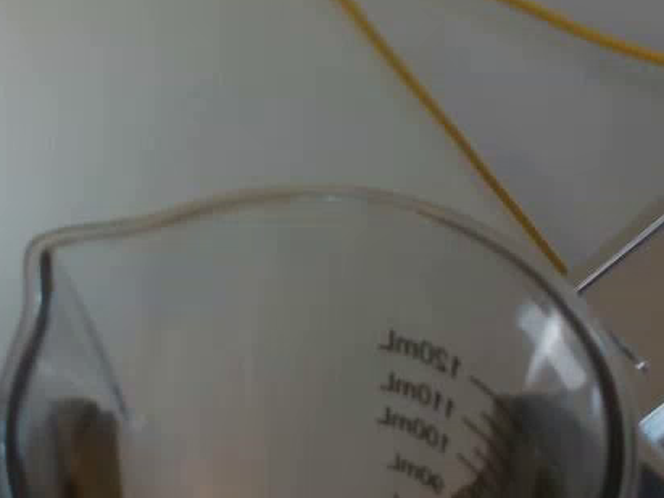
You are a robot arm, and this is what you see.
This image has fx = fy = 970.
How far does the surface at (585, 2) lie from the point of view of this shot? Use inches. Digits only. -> 36.9
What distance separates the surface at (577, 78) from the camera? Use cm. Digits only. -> 96.2
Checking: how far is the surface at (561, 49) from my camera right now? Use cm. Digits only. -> 95.7
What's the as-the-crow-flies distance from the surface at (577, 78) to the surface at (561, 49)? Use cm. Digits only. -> 3.2
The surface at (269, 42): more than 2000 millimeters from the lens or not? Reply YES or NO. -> NO.
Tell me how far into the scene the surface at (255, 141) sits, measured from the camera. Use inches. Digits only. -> 38.8
